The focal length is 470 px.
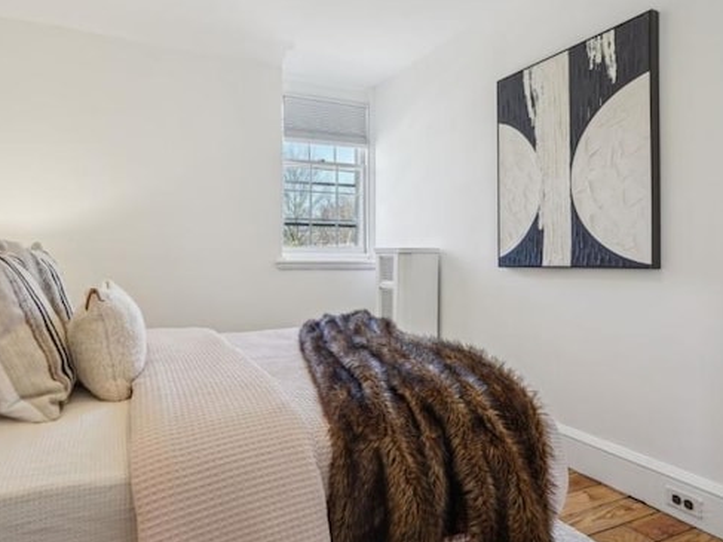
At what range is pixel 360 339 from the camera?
1729 millimetres

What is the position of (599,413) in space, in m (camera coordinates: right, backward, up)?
(1.07, -2.27, -0.64)

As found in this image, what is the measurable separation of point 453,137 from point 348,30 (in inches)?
37.8

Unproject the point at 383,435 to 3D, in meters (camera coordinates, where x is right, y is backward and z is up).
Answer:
(0.05, -1.06, -0.37)

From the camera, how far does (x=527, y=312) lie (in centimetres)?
261

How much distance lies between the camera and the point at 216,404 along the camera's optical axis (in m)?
1.05

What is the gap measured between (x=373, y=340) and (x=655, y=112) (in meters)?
1.45

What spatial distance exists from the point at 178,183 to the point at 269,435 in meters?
2.46

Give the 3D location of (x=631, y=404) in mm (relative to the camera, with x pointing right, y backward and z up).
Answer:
(1136, -2133, -565)

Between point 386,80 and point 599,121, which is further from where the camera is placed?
point 386,80

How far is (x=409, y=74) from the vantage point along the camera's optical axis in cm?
351

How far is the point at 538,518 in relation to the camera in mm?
1116

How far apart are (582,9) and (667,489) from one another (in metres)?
2.10

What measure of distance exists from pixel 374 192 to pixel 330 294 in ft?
3.21

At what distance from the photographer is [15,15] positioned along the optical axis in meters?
2.49

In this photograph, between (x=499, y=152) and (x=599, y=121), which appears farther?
(x=499, y=152)

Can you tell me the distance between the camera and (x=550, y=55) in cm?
242

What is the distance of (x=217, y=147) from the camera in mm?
3129

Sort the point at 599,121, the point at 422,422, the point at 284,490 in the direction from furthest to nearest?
the point at 599,121
the point at 422,422
the point at 284,490

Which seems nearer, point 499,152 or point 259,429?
point 259,429

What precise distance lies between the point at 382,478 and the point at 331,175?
3.07 metres

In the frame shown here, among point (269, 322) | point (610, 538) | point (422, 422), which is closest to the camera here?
point (422, 422)

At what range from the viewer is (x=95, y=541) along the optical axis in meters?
0.82
